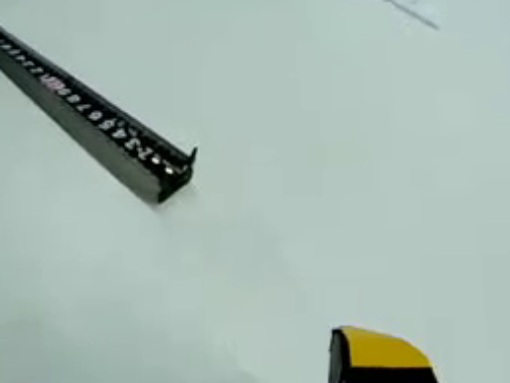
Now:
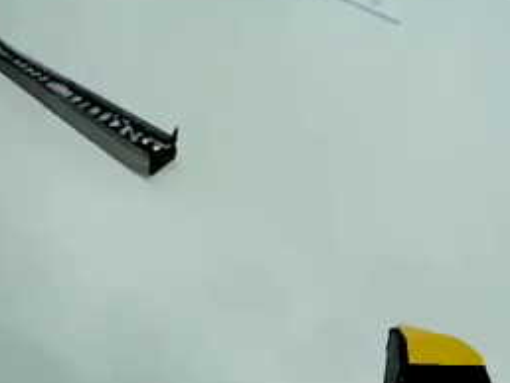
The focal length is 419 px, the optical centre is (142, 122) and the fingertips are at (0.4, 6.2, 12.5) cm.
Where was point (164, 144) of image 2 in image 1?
[178, 166]
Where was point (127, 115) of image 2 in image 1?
[135, 125]
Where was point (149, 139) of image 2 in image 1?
[160, 158]
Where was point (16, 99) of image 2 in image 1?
[5, 93]
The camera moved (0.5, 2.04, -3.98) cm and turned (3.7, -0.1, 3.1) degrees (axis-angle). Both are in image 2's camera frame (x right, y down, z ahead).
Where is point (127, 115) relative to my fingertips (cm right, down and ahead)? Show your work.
Same point in image 1: (135, 125)
Lens distortion: small
Corrected for the turn = (135, 125) rotated by (-3.7, 0.1, -3.1) degrees = (137, 152)
Disparity in y = 152 − 115 = 37 px
Pixels from centre = 152 − 122 = 30 px
Depth = (focal length × move down − pixels from centre × move ahead) ÷ disparity = (419 × 2.04 − 30 × (-3.98)) ÷ 37 = (854.76 − (-119.4)) ÷ 37 = 974.16 ÷ 37 = 26.3 cm
Right of the camera = (x − centre x) × depth ÷ focal length = (127 − 142) × 26.3 ÷ 419 = -0.9 cm
Down from the camera = (y − centre y) × depth ÷ focal length = (115 − 122) × 26.3 ÷ 419 = -0.4 cm
From the fingertips = (right, down, depth) − fingertips = (-0.9, -0.4, 26.3) − (0.4, 6.2, 12.5) = (-1.3, -6.6, 13.8) cm
Would closing now pinch that exact spot? no
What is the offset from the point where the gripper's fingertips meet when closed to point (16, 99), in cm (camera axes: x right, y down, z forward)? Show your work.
Same point in image 1: (5, 93)
Lens distortion: small
Corrected for the turn = (5, 93) rotated by (-3.7, 0.1, -3.1) degrees = (5, 128)
Disparity in y = 128 − 99 = 29 px
Pixels from centre = 128 − 122 = 6 px
Depth = (focal length × move down − pixels from centre × move ahead) ÷ disparity = (419 × 2.04 − 6 × (-3.98)) ÷ 29 = (854.76 − (-23.88)) ÷ 29 = 878.64 ÷ 29 = 30.3 cm
Right of the camera ≈ -9.4 cm
Down from the camera ≈ -1.7 cm
From the fingertips = (right, down, depth) − fingertips = (-9.4, -1.7, 30.3) − (0.4, 6.2, 12.5) = (-9.8, -7.9, 17.8) cm
Would closing now pinch that exact spot? no
